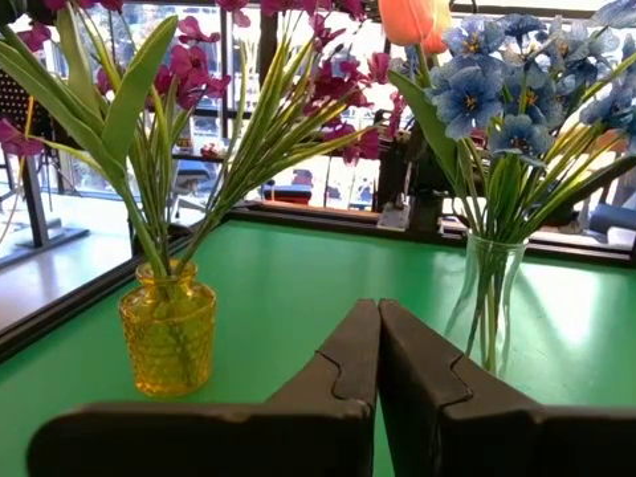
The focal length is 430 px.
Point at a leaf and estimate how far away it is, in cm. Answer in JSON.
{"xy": [127, 105], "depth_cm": 23.5}
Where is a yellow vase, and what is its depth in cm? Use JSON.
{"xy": [168, 309], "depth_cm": 32.6}
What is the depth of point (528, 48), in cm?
21.9
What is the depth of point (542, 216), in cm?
30.1
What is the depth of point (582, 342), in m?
0.479
